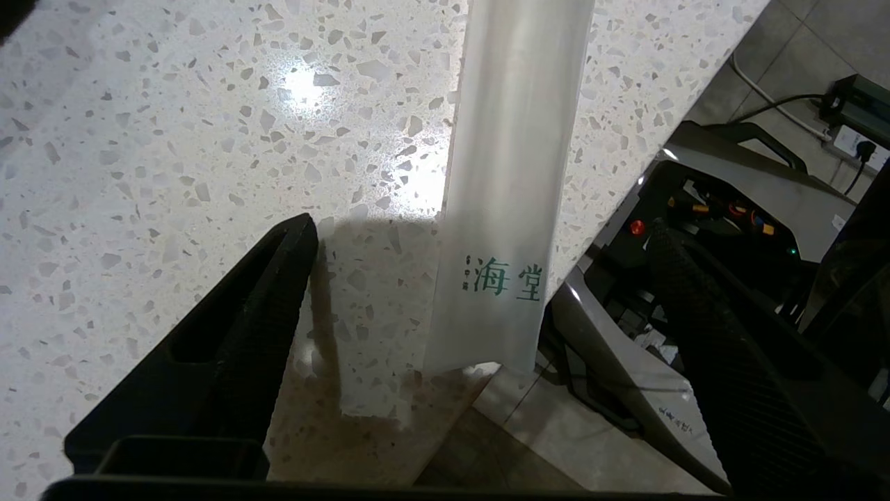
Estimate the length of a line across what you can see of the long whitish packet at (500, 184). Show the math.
True span: about 3.0 cm
Edges: (447, 176), (560, 194)
Span in pixels = sqrt((560 - 447)^2 + (194 - 176)^2) = 114 px
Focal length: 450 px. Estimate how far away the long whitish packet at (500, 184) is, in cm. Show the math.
Distance = focal length * true span / span in pixels = 450 * 3.0 / 114 = 11.8 cm
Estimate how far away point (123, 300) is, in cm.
12.6
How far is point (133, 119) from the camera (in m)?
0.125
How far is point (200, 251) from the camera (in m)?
0.127
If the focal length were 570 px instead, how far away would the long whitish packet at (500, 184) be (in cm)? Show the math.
Distance = focal length * true span / span in pixels = 570 * 3.0 / 114 = 15.0 cm
